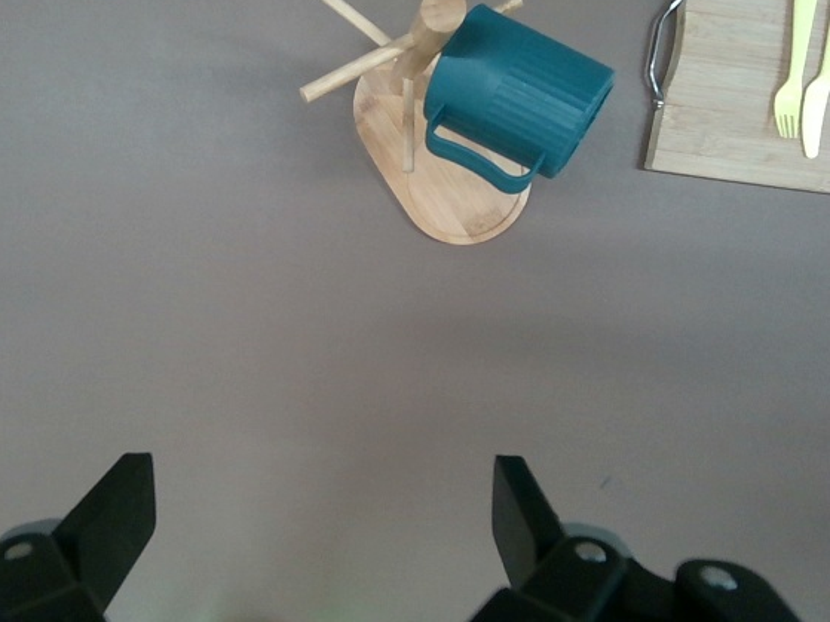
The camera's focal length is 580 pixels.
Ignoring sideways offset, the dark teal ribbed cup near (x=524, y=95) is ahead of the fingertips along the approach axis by 18.8 centimetres.
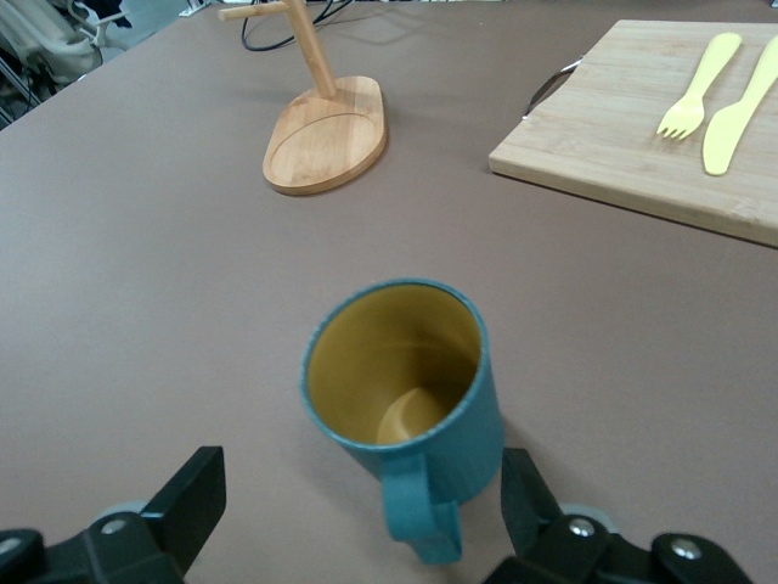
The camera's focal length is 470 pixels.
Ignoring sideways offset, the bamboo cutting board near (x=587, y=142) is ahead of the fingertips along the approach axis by 22.2 centimetres.
